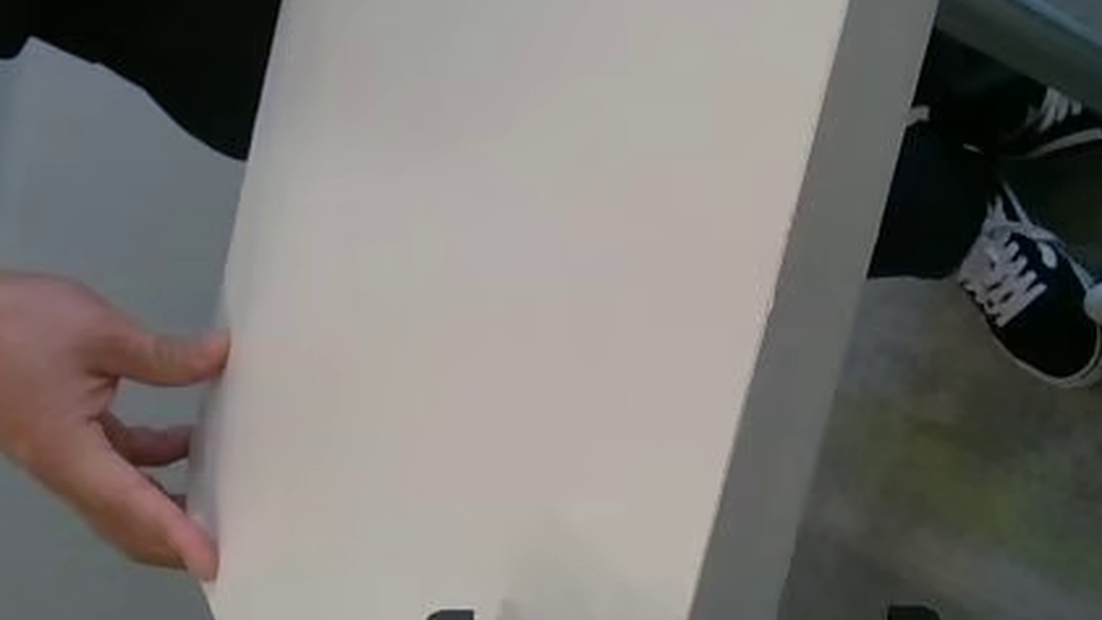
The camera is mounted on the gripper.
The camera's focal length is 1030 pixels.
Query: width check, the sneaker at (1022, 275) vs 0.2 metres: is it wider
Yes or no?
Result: No.
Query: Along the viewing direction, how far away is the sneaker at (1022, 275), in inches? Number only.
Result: 37.4
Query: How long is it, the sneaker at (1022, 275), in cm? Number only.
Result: 17.4
